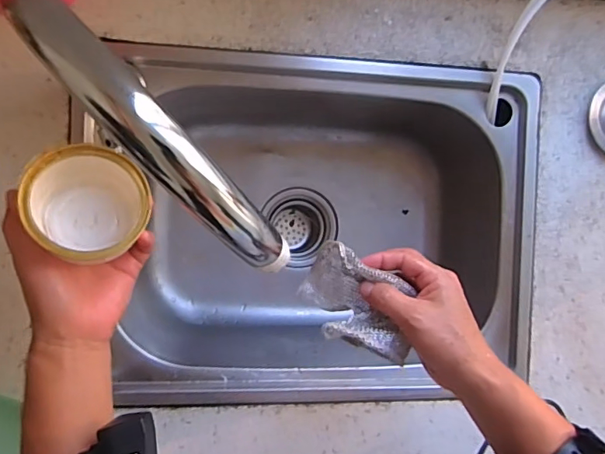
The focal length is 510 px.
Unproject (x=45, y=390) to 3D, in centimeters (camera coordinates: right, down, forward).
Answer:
(-18.3, 11.7, 36.4)

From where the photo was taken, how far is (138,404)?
51.6 cm

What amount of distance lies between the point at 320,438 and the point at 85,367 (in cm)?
26.7

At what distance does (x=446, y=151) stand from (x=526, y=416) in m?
0.41

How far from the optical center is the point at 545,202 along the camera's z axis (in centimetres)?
57.2

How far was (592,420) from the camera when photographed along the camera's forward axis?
57.3 centimetres

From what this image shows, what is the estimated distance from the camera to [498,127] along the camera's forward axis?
57.6 cm

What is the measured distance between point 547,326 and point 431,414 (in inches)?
6.54

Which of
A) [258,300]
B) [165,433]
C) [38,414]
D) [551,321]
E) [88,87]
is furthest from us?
[258,300]

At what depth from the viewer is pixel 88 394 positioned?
37.8 cm

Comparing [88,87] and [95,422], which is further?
[95,422]

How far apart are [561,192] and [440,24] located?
0.23 m

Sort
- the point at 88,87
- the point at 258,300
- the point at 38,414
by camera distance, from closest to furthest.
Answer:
1. the point at 88,87
2. the point at 38,414
3. the point at 258,300

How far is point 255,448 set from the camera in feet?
1.74

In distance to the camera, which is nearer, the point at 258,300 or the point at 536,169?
the point at 536,169

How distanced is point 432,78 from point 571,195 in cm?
21.0

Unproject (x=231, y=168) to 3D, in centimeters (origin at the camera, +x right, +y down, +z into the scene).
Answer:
(-10.0, -8.2, 71.2)

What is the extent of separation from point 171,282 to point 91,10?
0.35 meters

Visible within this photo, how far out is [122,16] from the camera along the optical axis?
20.04 inches

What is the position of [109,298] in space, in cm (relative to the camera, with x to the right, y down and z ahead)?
(-15.3, 5.6, 40.5)

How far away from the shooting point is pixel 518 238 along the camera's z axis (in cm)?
57.3

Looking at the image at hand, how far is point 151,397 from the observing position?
1.702 feet

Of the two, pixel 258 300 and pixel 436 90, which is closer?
pixel 436 90
